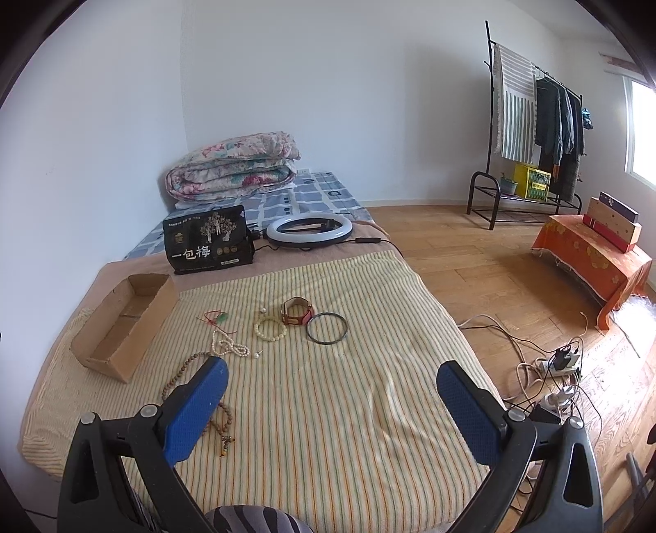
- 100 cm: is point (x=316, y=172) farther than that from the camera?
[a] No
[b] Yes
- b
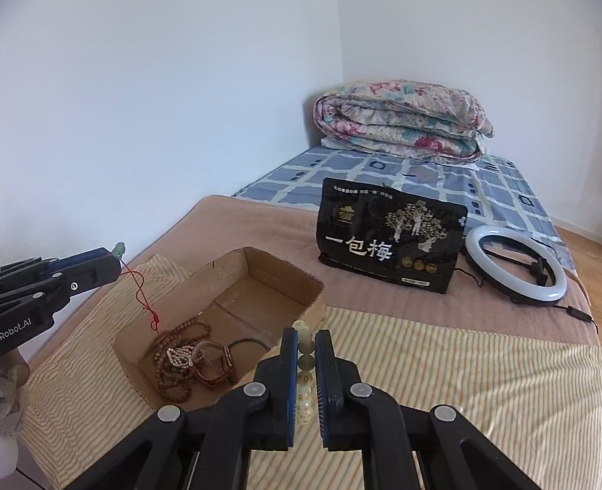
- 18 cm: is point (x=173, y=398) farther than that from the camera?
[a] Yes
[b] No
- a
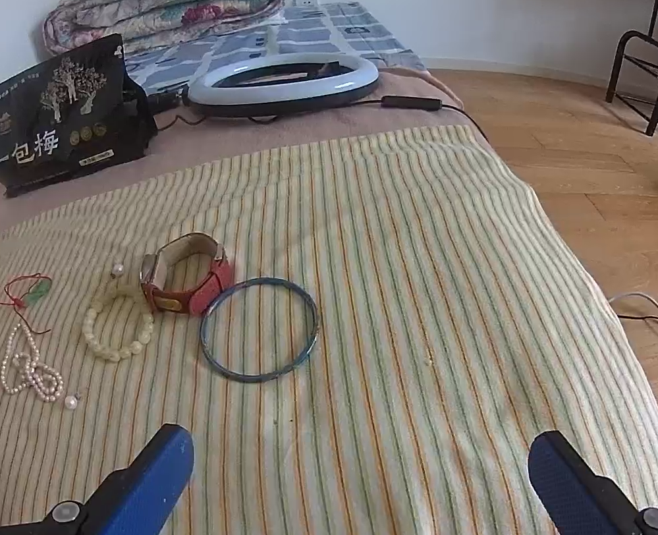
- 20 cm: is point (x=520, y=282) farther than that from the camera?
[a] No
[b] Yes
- b
